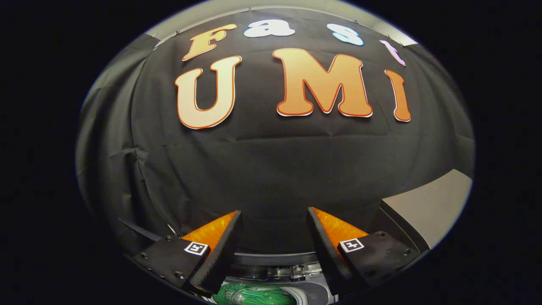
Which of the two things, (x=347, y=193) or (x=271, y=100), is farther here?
(x=347, y=193)

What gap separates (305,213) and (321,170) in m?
0.229

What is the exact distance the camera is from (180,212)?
22.32 inches

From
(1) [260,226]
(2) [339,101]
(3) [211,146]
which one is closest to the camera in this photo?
(2) [339,101]

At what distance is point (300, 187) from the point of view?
50.6 centimetres

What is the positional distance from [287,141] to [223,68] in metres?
0.424

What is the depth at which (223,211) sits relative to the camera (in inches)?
21.99

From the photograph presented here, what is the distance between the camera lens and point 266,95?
1.412 feet

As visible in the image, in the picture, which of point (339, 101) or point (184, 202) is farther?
point (184, 202)

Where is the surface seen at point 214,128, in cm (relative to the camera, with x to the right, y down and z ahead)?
(-22.6, -11.5, 47.0)

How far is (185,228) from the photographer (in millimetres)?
566

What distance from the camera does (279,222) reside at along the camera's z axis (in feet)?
1.790

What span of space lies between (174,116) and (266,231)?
74.9 centimetres

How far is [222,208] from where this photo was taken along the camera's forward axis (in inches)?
21.89

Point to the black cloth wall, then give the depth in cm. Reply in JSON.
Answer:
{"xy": [271, 165], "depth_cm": 49.2}

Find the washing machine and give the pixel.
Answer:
(292, 270)

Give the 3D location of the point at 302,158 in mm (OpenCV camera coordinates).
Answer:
(100, 14, 481)

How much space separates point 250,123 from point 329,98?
305 millimetres

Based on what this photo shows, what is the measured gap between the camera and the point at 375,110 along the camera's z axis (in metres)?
0.418
